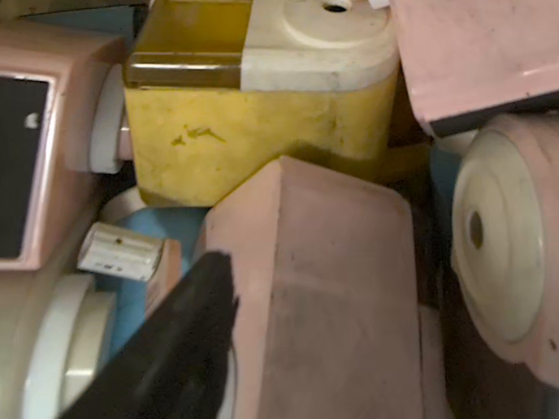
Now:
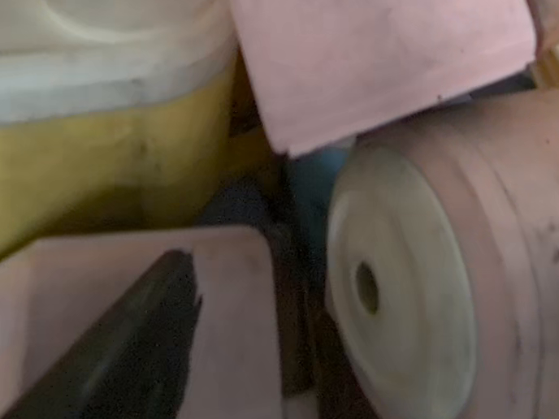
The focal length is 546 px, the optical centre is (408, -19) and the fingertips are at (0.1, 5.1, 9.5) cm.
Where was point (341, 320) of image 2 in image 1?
[458, 261]
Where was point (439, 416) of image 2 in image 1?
[520, 324]
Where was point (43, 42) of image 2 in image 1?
[284, 44]
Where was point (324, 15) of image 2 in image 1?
[450, 30]
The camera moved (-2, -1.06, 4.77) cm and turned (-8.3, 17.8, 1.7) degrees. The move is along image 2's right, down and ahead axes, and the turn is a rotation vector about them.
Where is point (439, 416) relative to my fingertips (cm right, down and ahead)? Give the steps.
Match in image 1: (520, 324)
Lens distortion: small
With the camera's turn undone = (520, 324) rotated by (8.3, -17.8, -1.7) degrees = (355, 217)
Parallax in y = 217 - 416 = -199 px
Pixels from centre = 217 - (-19) = 236 px
Depth = (focal length * move down - pixels from centre * move ahead) / parallax = (546 * (-1.06) - 236 * 4.77) / (-199) = (-578.76 - 1125.72) / (-199) = -1704.48 / (-199) = 8.6 cm
Right of the camera ≈ 0.5 cm
Down from the camera ≈ 6.4 cm
From the fingertips = (right, down, depth) - fingertips = (0.5, 6.4, 8.6) - (0.1, 5.1, 9.5) = (0.4, 1.3, -0.9) cm
Between the fingers? yes
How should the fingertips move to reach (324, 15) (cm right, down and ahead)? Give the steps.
Match in image 1: (450, 30)
Lens distortion: small, but non-square pixels can throw off triangulation
Depth by eye ≈ 9.6 cm
Right of the camera = (x - centre x) * depth / focal length = (324 - 408) * 9.6 / 546 = -1.5 cm
Down from the camera = (y - centre y) * depth / focal length = (15 - (-19)) * 9.6 / 546 = 0.6 cm
From the fingertips = (right, down, depth) - fingertips = (-1.5, 0.6, 9.6) - (0.1, 5.1, 9.5) = (-1.6, -4.5, 0.1) cm
Between the fingers? no
